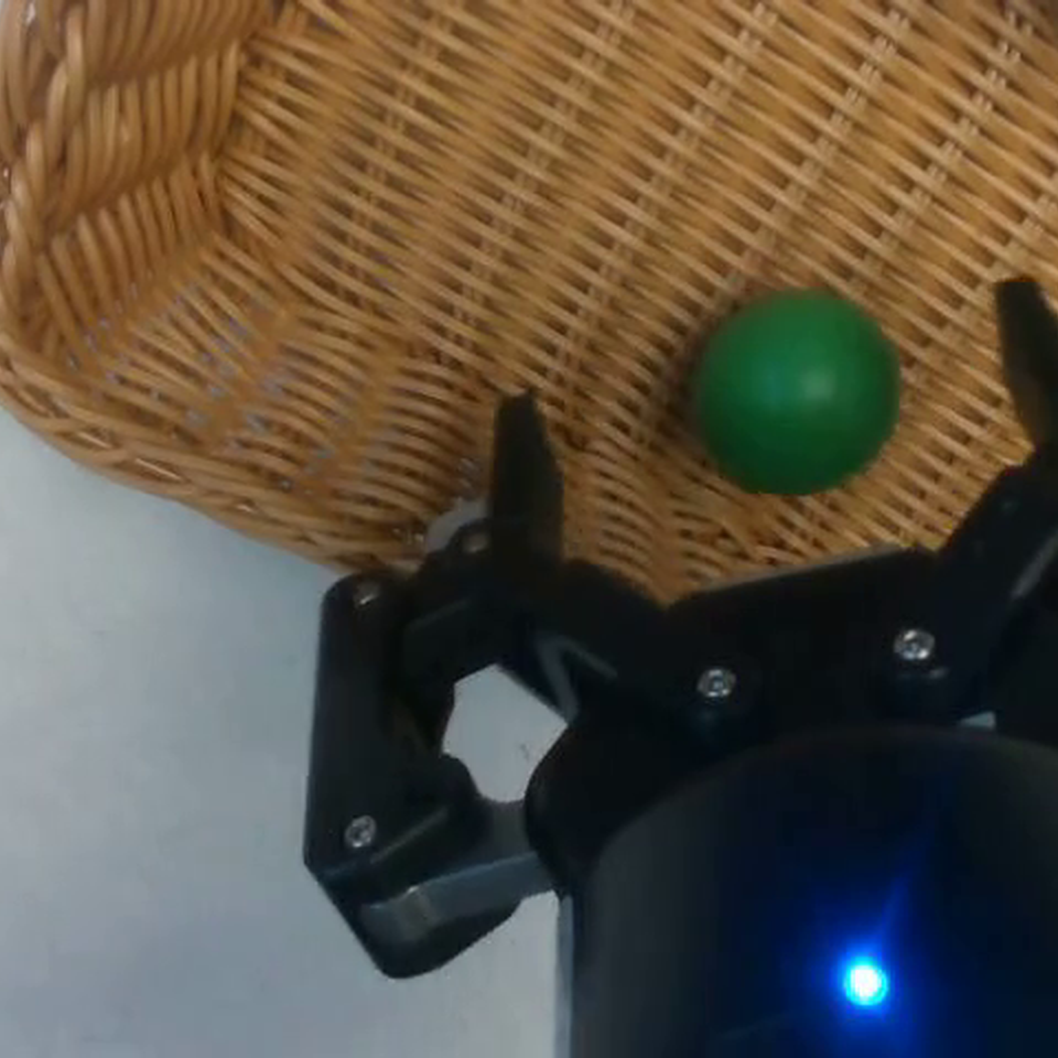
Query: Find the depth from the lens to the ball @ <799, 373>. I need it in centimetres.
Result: 28.2
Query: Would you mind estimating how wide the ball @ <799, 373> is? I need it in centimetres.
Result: 4.4
